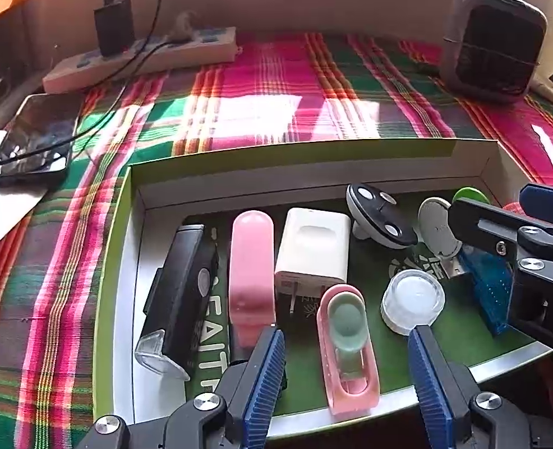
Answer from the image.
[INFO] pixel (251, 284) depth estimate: 5 in
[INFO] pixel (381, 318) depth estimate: 6 in
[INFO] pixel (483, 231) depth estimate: 5 in
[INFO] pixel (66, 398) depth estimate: 5 in
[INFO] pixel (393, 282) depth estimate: 6 in
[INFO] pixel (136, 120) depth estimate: 11 in
